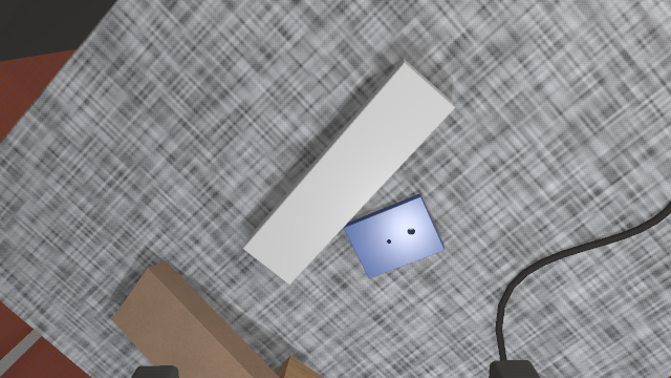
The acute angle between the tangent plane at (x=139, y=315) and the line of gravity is 71 deg.
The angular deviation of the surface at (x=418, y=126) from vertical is 90 deg.
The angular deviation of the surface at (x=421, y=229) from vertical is 90 deg.
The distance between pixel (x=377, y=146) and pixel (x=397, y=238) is 4 inches.
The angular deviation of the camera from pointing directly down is 20 deg.
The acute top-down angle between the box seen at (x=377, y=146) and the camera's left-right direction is 50 deg.
